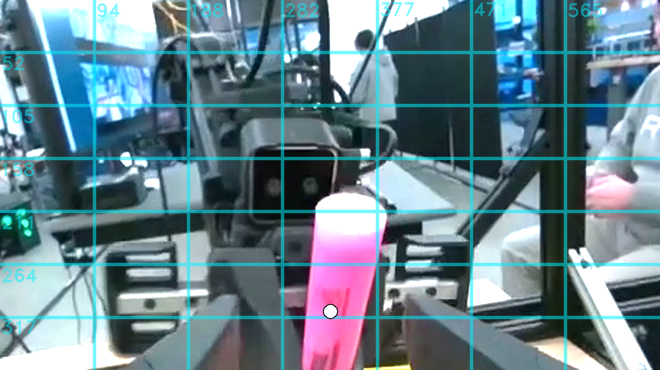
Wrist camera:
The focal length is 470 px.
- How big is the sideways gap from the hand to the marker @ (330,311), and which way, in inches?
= right 0.3
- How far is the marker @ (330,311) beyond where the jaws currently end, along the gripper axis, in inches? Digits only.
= 1.0
